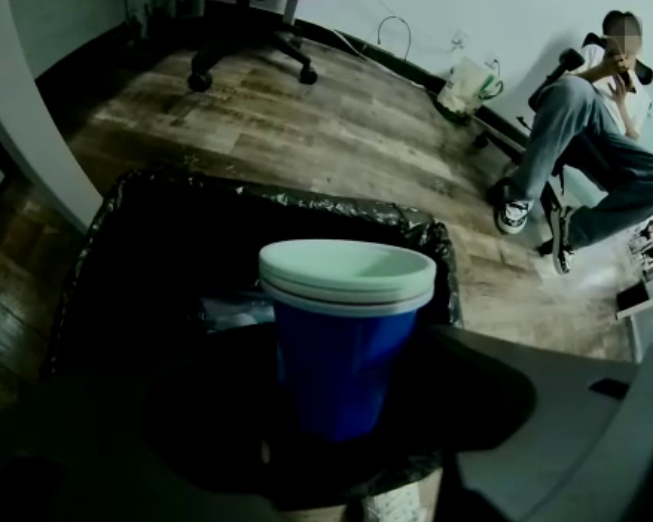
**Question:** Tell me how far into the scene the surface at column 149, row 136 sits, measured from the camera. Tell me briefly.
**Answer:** 441 mm or so.

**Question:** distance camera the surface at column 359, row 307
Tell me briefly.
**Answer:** Roughly 64 mm from the viewpoint.

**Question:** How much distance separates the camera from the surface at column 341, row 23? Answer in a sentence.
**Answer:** The depth is 763 mm.

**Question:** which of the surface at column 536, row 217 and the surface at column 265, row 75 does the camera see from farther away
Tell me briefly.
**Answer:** Farther: the surface at column 536, row 217

